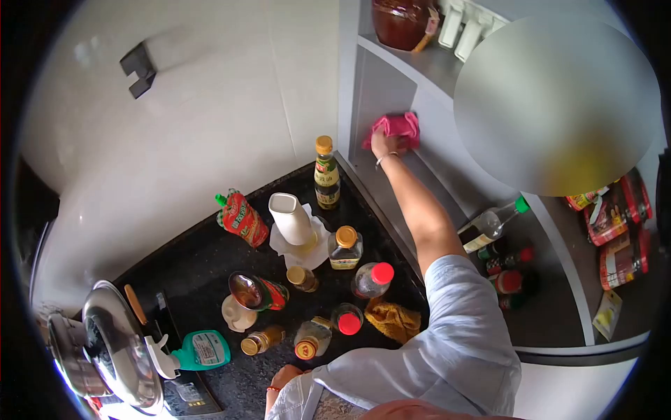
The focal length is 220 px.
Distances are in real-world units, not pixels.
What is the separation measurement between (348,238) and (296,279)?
114 millimetres

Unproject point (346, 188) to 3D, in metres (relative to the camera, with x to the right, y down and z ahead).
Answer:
(0.006, -0.040, 0.598)

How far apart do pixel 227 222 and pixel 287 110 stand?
0.278 meters

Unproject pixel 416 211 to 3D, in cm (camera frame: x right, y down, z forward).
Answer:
(13.5, 1.5, 38.8)

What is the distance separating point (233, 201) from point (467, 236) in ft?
1.817

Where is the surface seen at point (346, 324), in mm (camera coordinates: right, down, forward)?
(3, 195, 309)

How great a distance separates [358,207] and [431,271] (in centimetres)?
31.5

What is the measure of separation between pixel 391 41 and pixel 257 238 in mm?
533

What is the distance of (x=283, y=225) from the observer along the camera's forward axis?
1.289 feet

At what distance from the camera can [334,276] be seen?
53.1 cm

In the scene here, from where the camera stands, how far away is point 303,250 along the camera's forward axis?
0.548 m

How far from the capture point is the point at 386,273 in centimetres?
30.8

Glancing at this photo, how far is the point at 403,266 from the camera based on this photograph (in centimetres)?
50.0

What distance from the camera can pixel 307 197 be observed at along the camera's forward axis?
603mm

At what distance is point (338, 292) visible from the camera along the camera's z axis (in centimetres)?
52.2

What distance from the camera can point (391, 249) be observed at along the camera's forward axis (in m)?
0.523

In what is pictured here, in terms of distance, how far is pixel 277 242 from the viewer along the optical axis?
21.71 inches
